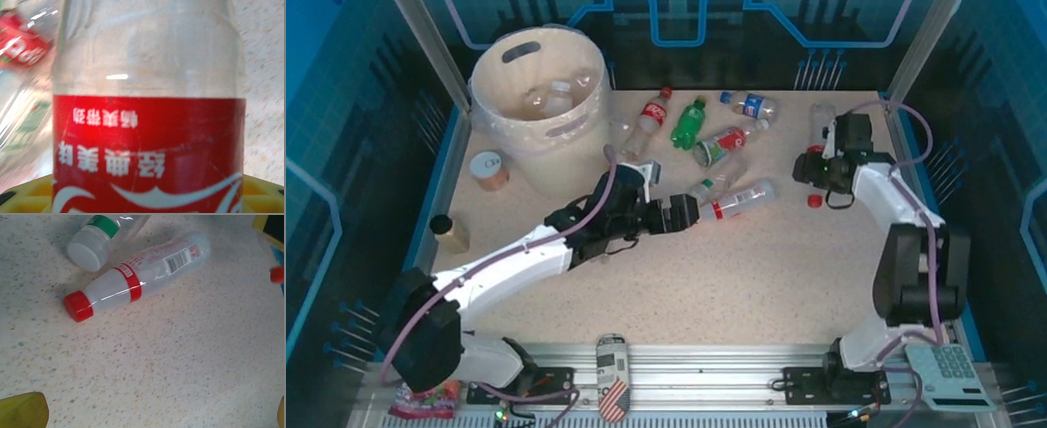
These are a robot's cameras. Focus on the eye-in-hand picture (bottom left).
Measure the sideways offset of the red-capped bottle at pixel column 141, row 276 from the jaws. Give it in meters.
0.024 meters to the left
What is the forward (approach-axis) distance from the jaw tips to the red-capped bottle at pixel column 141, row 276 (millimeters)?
About 184 millimeters
